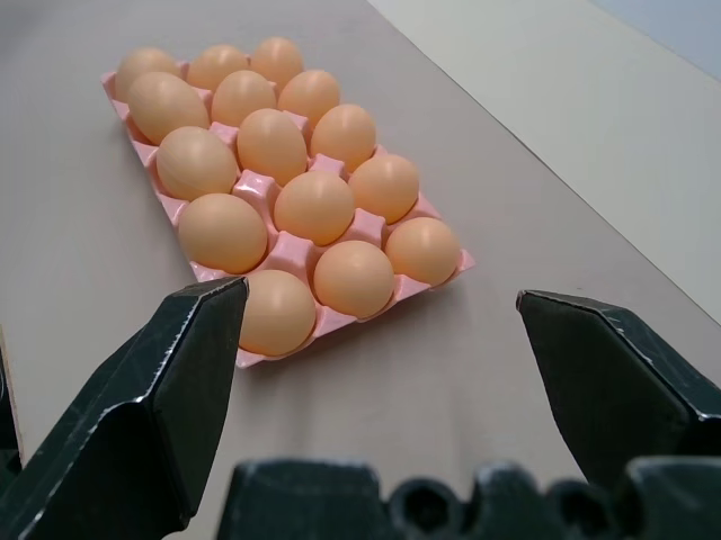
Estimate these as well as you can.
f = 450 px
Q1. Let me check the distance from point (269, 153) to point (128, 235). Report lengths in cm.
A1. The direct distance between point (269, 153) and point (128, 235) works out to 9.3 cm.

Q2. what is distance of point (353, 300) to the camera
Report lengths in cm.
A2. Point (353, 300) has a depth from the camera of 20.7 cm.

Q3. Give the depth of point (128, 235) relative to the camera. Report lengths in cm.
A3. Relative to the camera, point (128, 235) sits at a depth of 25.2 cm.

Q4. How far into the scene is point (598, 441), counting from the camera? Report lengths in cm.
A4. The z-distance from the camera to point (598, 441) is 7.4 cm.

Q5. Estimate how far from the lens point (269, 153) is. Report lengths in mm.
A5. Point (269, 153) is at a depth of 250 mm.

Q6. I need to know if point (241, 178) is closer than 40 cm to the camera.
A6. yes

